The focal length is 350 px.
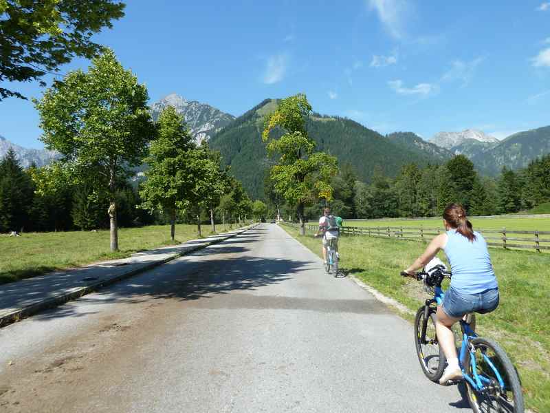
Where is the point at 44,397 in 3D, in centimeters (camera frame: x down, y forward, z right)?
(185, 340, -224)

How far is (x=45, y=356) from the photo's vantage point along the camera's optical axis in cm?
453

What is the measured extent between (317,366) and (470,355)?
1.67m

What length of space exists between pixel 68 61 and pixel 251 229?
189ft

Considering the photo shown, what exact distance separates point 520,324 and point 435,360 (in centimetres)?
357

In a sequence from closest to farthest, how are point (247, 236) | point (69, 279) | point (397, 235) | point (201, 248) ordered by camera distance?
point (69, 279) → point (201, 248) → point (397, 235) → point (247, 236)

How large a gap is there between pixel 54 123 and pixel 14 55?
9.68 meters

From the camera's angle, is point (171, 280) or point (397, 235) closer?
point (171, 280)

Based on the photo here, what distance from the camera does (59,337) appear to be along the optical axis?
5.34m

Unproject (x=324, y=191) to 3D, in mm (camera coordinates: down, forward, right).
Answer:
(-1300, 30875, 4324)

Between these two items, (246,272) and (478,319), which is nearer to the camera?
(478,319)

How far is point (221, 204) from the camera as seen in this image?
5197 cm

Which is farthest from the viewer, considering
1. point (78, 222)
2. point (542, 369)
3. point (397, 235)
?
point (78, 222)

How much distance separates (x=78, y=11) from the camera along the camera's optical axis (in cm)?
768

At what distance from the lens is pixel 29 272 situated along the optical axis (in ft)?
37.7

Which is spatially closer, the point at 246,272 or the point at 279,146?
the point at 246,272

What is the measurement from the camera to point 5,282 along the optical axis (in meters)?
10.1

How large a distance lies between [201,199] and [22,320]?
21.1m

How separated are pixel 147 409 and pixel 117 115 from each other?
53.1 feet

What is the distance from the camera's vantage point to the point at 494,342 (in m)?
2.84

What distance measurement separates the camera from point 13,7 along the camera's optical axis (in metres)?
6.56

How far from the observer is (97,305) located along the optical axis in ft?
24.8

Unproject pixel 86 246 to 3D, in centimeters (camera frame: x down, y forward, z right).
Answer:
(332, 2900, -1553)
